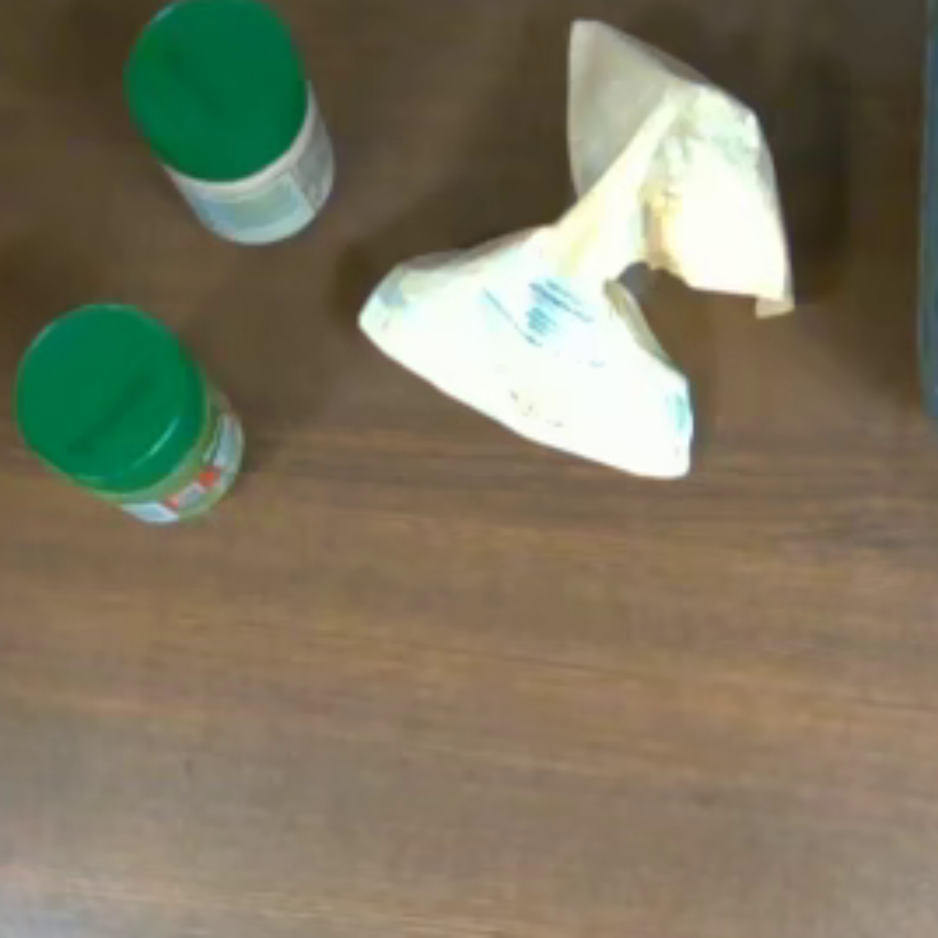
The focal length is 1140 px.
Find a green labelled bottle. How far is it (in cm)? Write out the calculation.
Pixel: (127, 421)
Edge pixels: (42, 332), (212, 503)
Span in pixels = sqrt((212 - 42)**2 + (503 - 332)**2) = 241 px
True span ~ 9.4 cm
Distance from the camera = focal length * true span / span in pixels = 1140 * 9.4 / 241 = 44.5 cm
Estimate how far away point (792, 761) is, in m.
0.443
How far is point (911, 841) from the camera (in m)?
0.433
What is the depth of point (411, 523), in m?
0.476
